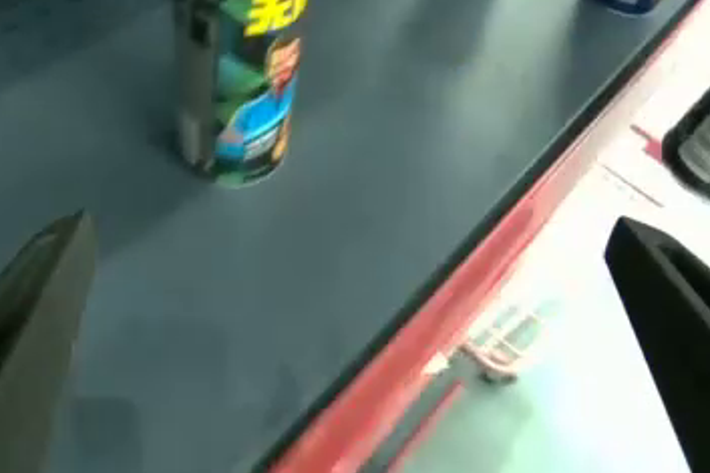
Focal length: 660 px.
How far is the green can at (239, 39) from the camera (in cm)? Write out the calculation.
Physical span ≈ 5.9 cm
Edge pixels: (178, 39), (300, 39)
Span in pixels = 300 - 178 = 122 px
Depth = focal length · physical span / span in pixels = 660 · 5.9 / 122 = 31.9 cm
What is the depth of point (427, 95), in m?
0.459
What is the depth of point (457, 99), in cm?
45.9
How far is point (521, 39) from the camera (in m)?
0.505
